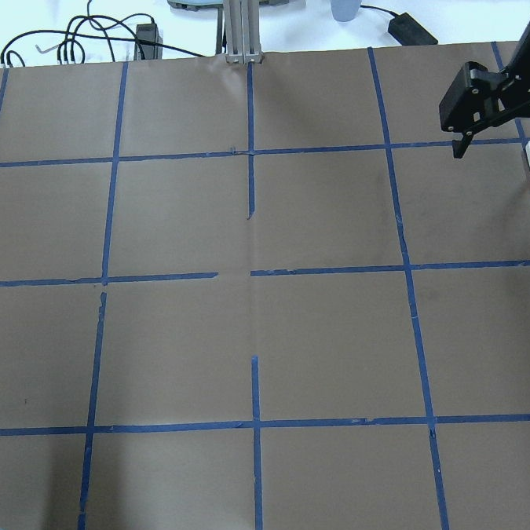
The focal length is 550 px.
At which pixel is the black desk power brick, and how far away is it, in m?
(402, 27), 1.166 m
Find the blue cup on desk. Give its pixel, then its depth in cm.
(342, 10), 118.2 cm
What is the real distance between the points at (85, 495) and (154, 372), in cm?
19.2
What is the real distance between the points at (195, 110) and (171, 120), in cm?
5.0
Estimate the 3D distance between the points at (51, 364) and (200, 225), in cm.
32.6
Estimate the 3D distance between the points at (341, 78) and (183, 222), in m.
0.42
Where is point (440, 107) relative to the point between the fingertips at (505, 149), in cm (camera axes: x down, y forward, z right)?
-2.6, -4.7, -8.0
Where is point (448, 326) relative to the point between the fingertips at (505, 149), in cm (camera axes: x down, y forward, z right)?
19.7, 29.4, 5.6
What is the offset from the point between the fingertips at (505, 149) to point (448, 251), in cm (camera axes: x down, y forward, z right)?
8.1, 34.2, 7.4
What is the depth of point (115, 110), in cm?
104.2
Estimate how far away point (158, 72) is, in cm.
108.2
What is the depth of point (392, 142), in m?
0.98
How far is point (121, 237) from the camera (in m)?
0.93
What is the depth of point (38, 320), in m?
0.87
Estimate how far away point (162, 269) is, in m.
0.90
